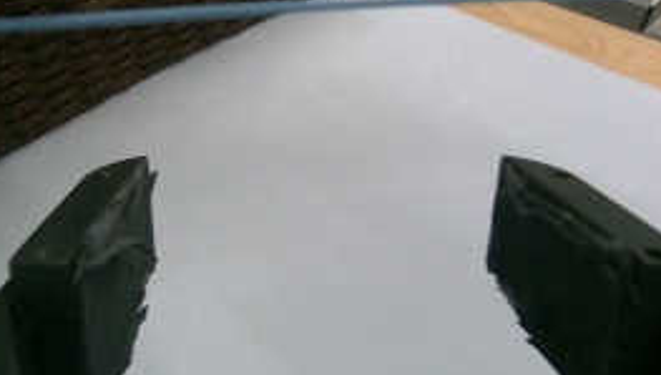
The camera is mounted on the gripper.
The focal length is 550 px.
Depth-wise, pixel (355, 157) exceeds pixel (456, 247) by 0.045 metres.
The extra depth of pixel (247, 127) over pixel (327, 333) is 0.098 metres.
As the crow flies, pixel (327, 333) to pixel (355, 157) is 0.119 metres.
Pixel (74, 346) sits 0.065 metres from the camera.
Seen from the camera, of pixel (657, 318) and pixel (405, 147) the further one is pixel (405, 147).
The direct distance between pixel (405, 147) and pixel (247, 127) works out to 0.102 metres.
